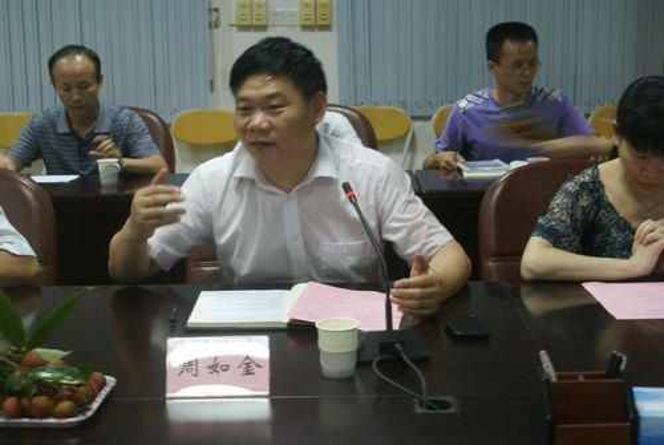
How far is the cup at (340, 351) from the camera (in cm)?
194.2
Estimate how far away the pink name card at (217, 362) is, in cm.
187.3
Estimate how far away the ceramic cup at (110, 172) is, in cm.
395.0
